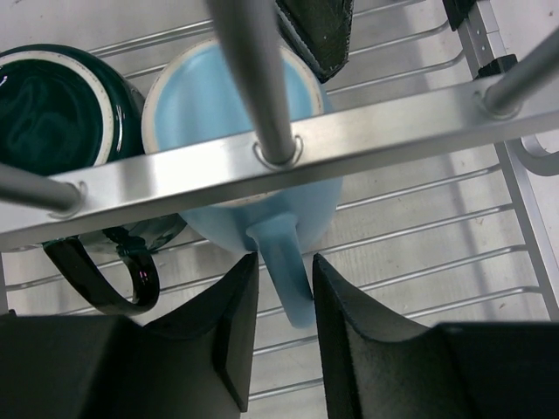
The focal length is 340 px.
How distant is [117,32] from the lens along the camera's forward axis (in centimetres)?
28.1

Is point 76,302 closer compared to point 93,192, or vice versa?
point 93,192

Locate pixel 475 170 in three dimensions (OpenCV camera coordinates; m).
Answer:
(0.137, -0.032, 0.247)

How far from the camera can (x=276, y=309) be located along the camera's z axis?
0.796 feet

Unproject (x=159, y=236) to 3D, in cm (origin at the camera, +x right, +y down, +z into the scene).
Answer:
(-7.1, 1.2, 19.0)

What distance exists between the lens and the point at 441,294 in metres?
0.24

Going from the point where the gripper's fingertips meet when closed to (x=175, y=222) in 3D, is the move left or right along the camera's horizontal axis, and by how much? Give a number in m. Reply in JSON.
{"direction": "left", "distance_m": 0.061}

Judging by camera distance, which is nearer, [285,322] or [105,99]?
[105,99]

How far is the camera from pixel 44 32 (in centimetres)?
28.5

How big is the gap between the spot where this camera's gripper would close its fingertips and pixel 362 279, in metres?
0.11

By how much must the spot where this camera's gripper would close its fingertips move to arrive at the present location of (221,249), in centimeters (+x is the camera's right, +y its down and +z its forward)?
(-4.6, 0.7, 10.2)

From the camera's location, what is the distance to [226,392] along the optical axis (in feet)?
0.24

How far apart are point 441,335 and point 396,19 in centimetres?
29.3

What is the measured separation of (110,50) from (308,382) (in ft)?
0.99

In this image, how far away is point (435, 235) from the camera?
0.798ft

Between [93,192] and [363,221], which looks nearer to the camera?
[93,192]

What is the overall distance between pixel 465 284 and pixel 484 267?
18 mm

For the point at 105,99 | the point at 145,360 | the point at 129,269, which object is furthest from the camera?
the point at 129,269

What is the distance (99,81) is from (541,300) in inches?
11.39

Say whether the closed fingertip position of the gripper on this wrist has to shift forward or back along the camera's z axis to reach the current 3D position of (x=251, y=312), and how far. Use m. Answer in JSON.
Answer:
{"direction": "back", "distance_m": 0.036}

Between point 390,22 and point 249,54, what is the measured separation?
0.924 feet

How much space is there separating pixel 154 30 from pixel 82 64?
0.574 ft

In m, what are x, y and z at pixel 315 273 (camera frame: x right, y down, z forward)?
(0.010, 0.021, 0.121)

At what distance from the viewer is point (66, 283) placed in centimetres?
25.7

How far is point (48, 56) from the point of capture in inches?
5.24

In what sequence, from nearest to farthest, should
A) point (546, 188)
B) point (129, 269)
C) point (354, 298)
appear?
1. point (354, 298)
2. point (129, 269)
3. point (546, 188)

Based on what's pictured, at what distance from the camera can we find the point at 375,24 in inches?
10.48
